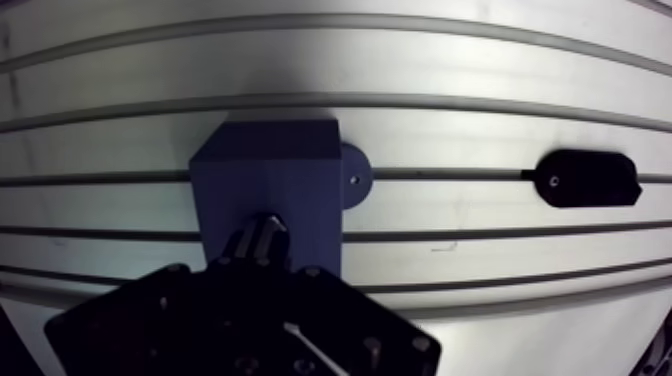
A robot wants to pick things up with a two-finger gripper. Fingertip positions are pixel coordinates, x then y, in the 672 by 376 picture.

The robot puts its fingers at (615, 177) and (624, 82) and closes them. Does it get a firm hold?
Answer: No

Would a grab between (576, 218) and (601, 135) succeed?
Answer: Yes

